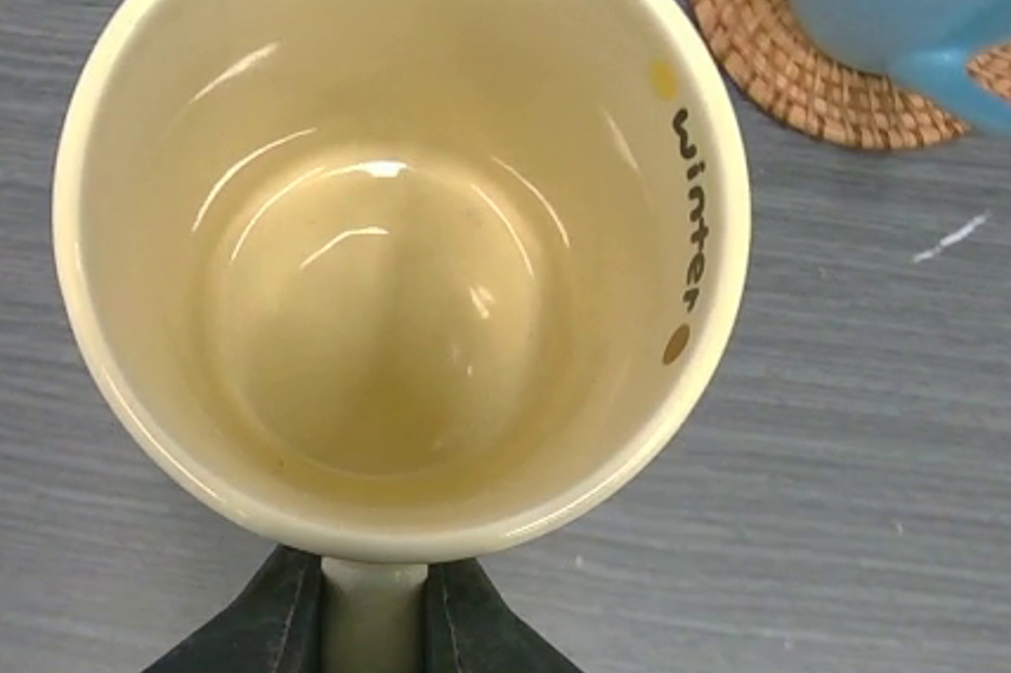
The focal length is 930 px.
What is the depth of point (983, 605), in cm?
23.8
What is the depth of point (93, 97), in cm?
9.8
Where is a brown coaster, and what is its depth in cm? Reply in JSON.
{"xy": [842, 105], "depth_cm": 24.8}
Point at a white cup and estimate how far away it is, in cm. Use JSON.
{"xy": [402, 192], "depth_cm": 14.0}
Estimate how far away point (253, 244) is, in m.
0.138
